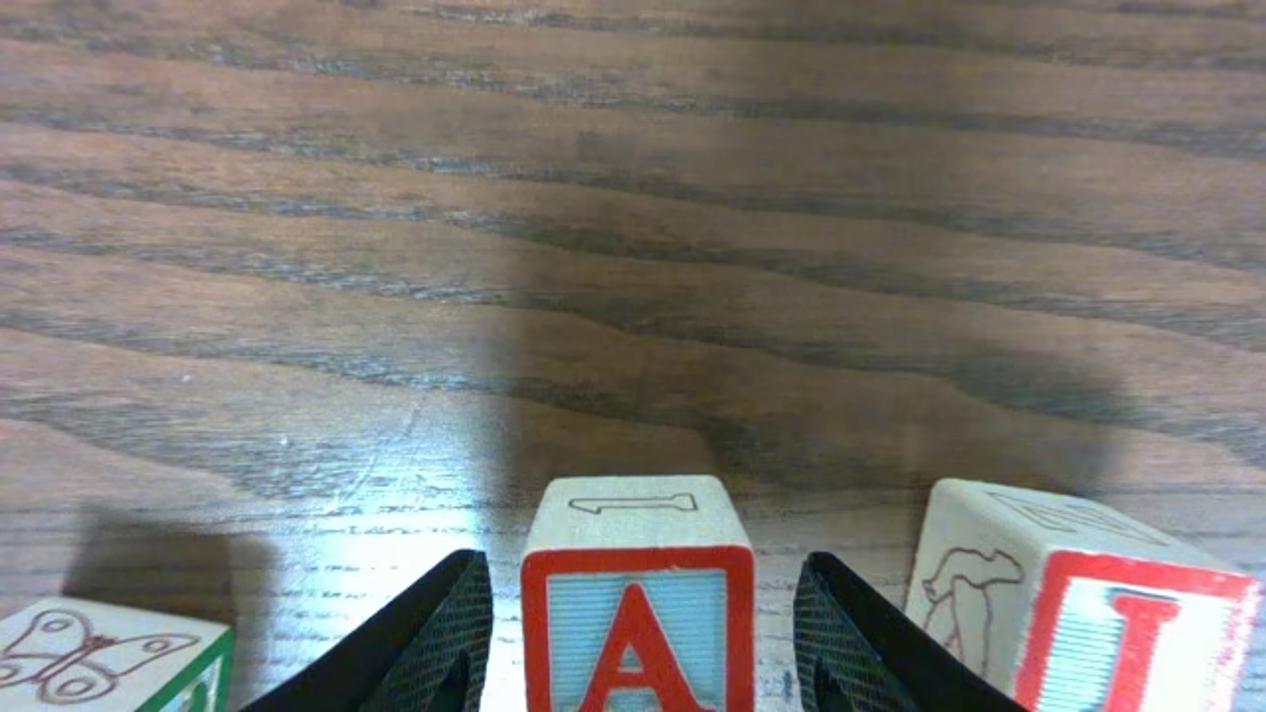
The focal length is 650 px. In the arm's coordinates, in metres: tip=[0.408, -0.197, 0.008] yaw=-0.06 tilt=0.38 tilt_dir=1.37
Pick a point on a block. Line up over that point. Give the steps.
Block: at (637, 602)
Where the gripper would land: (631, 583)
Offset right in the image ≈ 0.001 m
Offset up in the image ≈ 0.004 m
Image right, in the arm's axes = (cos(yaw), sin(yaw)) = (cos(-0.06), sin(-0.06)) = (0.998, -0.060)
Image up, in the arm's axes = (-sin(yaw), cos(yaw)) = (0.060, 0.998)
Move = offset right · image right + offset up · image up = 0.001 · (0.998, -0.060) + 0.004 · (0.060, 0.998) = (0.001, 0.004) m
New position = tip + move = (0.408, -0.197) + (0.001, 0.004) = (0.409, -0.193) m
Distance to move = √(0.001² + 0.004²) = 0.004 m
Lined up to begin with (within 0.02 m)? 0.004 < 0.02, so yes
